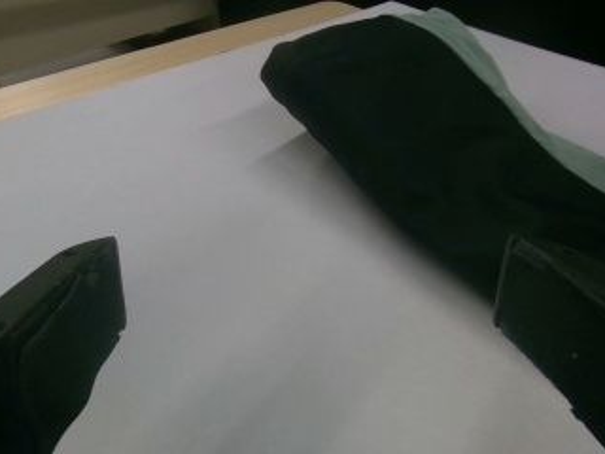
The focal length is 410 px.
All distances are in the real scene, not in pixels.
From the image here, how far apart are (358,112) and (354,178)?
39 mm

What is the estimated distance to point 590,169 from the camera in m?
0.276

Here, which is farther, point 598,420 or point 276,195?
point 276,195

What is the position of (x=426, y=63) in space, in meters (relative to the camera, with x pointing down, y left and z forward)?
(-0.101, -0.076, 0.260)

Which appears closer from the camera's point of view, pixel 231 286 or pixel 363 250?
pixel 231 286

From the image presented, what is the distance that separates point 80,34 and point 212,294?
4.803 ft

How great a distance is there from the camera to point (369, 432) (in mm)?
160

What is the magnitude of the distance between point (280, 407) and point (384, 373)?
1.86 inches

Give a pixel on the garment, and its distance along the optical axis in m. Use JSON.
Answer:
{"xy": [437, 159], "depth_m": 0.241}

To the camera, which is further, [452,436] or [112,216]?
[112,216]

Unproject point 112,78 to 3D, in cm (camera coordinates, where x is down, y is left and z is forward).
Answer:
(-14.7, 18.8, 38.8)

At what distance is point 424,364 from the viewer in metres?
0.183

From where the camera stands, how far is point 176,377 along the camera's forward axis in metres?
0.165

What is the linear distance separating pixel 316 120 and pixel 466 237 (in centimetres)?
10.7

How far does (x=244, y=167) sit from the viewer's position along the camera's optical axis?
26.9 centimetres

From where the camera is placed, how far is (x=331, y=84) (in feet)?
0.811

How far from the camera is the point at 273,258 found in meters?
0.216

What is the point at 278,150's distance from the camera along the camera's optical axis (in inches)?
11.31
